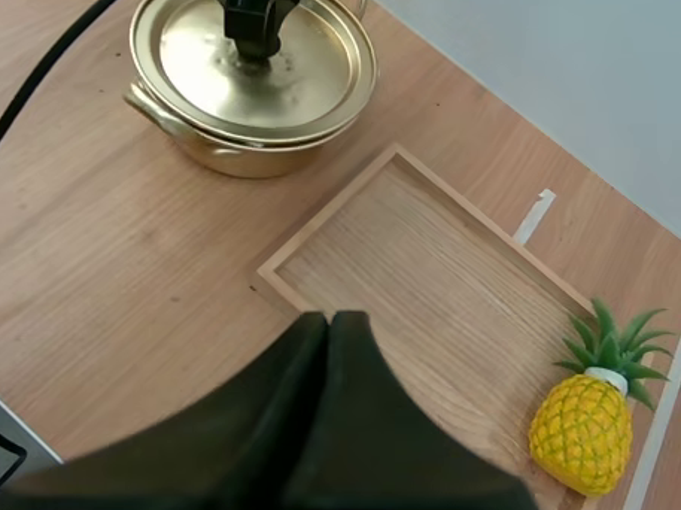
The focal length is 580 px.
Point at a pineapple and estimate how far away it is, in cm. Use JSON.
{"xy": [578, 436], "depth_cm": 34.3}
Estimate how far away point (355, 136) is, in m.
0.490
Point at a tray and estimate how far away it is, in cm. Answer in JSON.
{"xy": [470, 312], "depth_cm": 42.5}
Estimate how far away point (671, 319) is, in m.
0.492
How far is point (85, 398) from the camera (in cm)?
32.5
